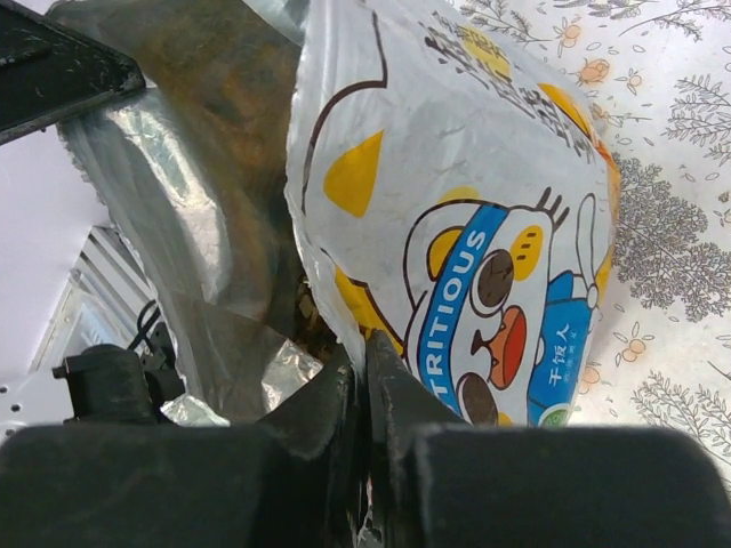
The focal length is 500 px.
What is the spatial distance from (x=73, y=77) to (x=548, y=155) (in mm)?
189

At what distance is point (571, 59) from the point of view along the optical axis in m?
0.374

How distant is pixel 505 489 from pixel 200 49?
0.788 feet

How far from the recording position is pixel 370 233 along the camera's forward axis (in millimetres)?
146

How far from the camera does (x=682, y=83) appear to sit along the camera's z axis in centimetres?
33.3

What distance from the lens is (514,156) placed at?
18.3 cm

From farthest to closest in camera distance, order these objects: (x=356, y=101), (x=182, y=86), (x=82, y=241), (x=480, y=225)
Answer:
(x=82, y=241), (x=182, y=86), (x=480, y=225), (x=356, y=101)

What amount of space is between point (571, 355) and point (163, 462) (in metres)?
0.232

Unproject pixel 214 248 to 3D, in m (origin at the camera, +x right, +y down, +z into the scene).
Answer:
(-0.056, -0.009, 0.183)

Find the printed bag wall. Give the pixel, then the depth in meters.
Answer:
[474,228], 0.173 meters

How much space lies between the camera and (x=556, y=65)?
37.9cm

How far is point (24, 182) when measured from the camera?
595 mm

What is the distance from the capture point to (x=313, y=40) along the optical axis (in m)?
0.129

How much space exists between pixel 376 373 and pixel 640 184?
12.27 inches

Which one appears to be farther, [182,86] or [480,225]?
[182,86]

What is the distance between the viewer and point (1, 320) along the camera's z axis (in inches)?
26.17

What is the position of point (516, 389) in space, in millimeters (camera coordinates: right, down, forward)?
(63, 48, 204)

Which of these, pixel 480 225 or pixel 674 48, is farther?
pixel 674 48
